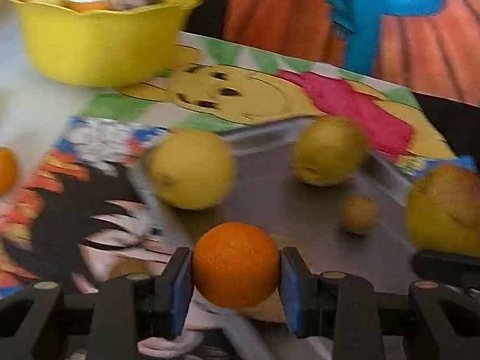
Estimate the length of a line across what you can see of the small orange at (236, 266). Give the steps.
Actual size ≈ 3.0 cm
Edge pixels: (236, 222), (236, 308)
Apparent size = 308 - 222 = 86 px
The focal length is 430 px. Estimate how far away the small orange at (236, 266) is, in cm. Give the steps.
Depth = focal length · actual size / apparent size = 430 · 3.0 / 86 = 15.0 cm
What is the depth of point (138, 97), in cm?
42.2
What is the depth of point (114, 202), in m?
0.283
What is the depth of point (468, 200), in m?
0.182
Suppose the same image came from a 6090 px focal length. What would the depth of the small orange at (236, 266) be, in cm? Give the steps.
Depth = focal length · actual size / apparent size = 6090 · 3.0 / 86 = 212.4 cm
